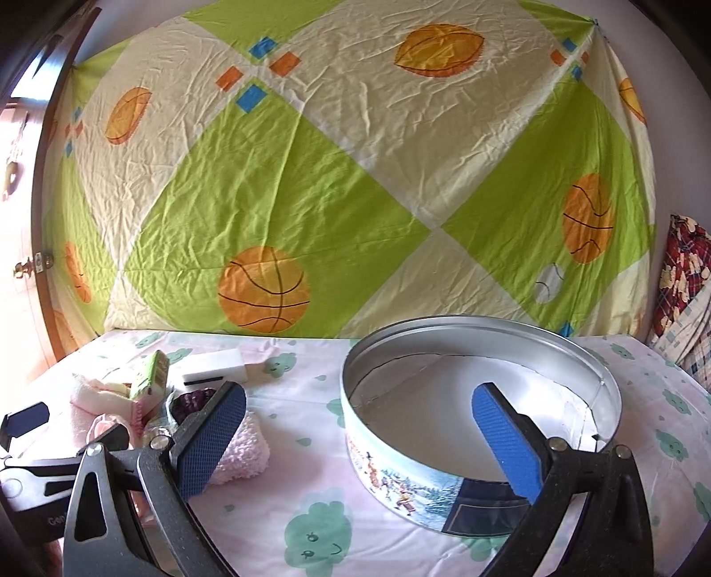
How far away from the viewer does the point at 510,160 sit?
Approx. 31.1 cm.
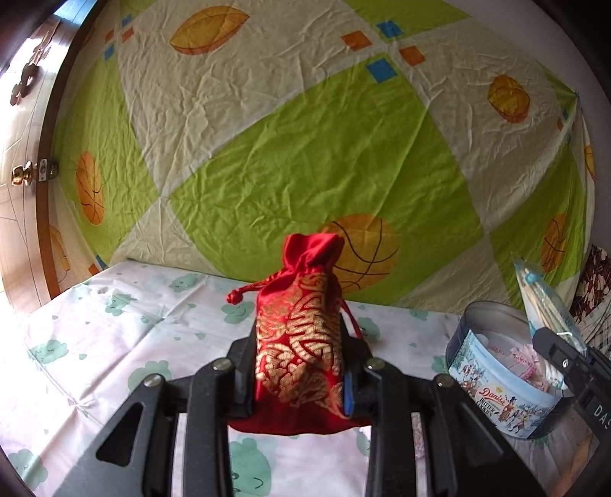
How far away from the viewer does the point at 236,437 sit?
Approx. 14.3 cm.
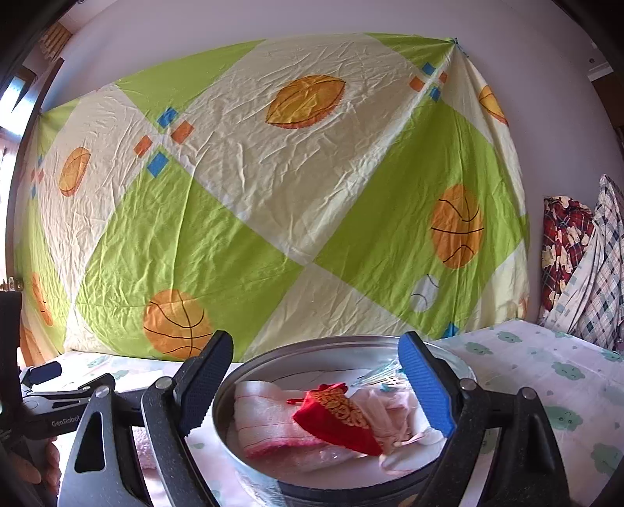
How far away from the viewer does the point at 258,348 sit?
Approx. 41.7 cm.
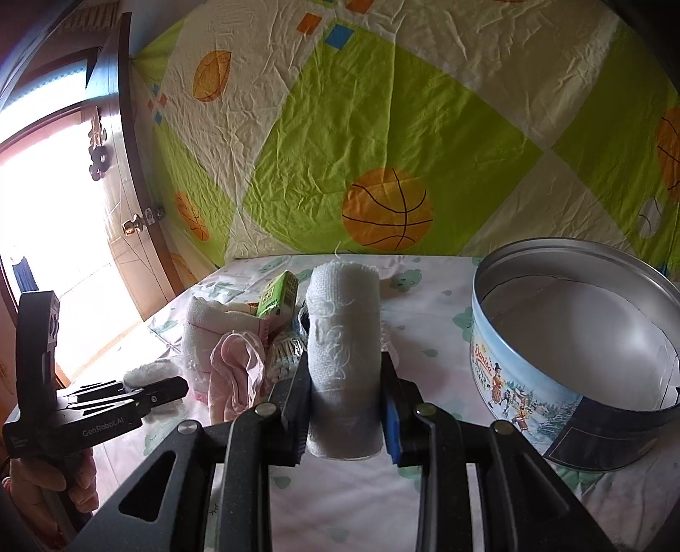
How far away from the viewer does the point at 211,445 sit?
Approx. 6.3 cm.
